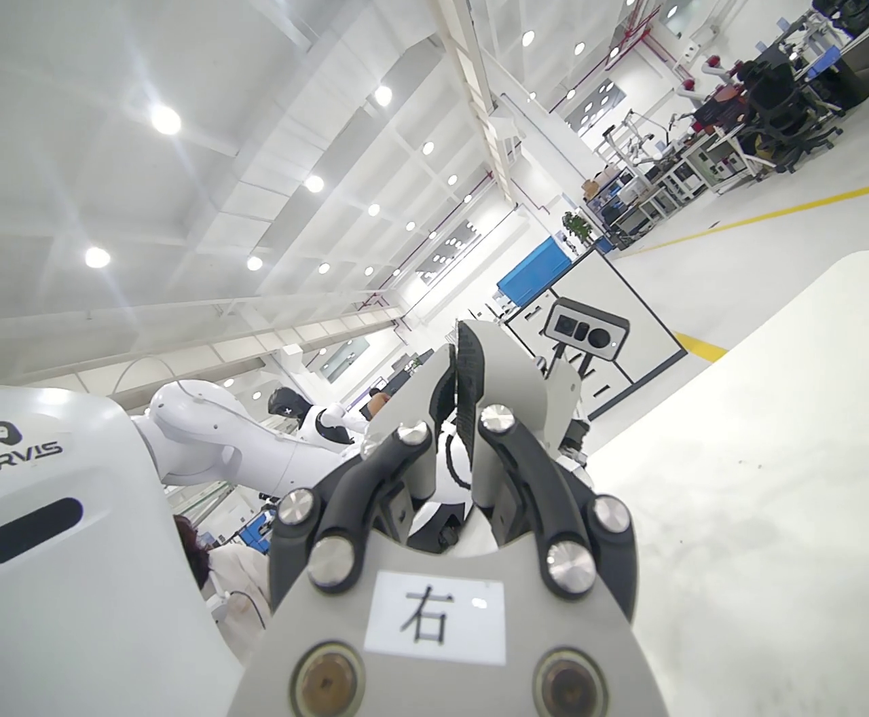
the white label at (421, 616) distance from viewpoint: 5.0 centimetres
